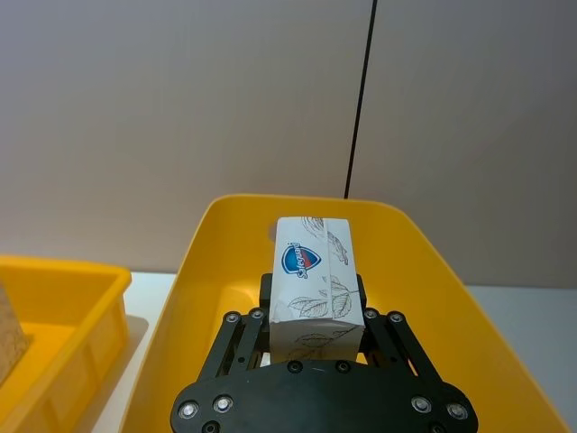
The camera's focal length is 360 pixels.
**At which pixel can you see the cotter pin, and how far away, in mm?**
I'd need a view that shows the cotter pin, and this one doesn't.

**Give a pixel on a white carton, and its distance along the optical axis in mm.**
[309, 256], 152 millimeters

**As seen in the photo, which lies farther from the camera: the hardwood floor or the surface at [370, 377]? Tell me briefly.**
I can't tell, because I don't see any hardwood floor.

